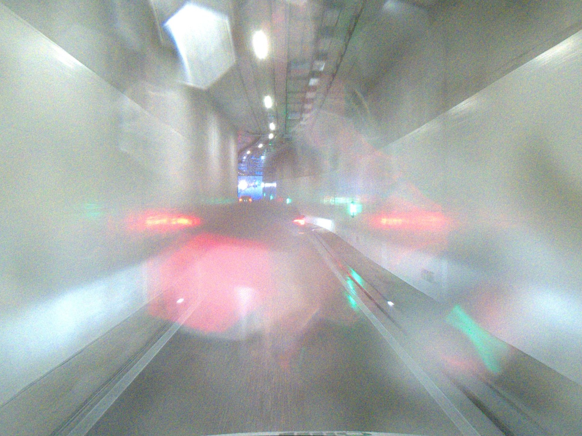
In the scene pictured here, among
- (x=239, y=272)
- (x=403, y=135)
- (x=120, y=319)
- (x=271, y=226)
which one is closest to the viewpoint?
(x=120, y=319)

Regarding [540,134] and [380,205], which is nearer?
[540,134]

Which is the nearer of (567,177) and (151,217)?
(567,177)

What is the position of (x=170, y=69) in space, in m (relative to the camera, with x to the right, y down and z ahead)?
(-2.35, -2.75, 11.44)

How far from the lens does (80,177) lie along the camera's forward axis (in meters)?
6.29

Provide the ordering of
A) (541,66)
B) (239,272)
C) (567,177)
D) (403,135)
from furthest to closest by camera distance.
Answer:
(239,272) → (403,135) → (541,66) → (567,177)

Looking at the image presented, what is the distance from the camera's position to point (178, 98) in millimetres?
12390

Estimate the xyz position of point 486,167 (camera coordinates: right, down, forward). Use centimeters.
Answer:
(257, -63, 768)

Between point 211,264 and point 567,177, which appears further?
point 211,264

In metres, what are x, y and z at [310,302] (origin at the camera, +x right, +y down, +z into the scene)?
(0.34, 1.41, 10.27)

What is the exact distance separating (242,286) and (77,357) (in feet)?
19.2

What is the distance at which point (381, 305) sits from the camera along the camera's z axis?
9.83 meters

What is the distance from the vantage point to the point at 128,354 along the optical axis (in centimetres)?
665

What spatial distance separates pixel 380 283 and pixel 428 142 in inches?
125

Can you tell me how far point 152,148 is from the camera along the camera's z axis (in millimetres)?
9837

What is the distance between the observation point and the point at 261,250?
68.5ft

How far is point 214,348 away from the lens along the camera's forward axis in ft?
22.0

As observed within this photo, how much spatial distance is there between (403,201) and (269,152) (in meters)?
32.2

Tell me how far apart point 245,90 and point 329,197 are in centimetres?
1543

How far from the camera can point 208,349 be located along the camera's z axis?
6.74 meters

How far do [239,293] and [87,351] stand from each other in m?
5.07

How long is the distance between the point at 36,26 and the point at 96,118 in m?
1.73

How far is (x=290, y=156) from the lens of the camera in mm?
46370
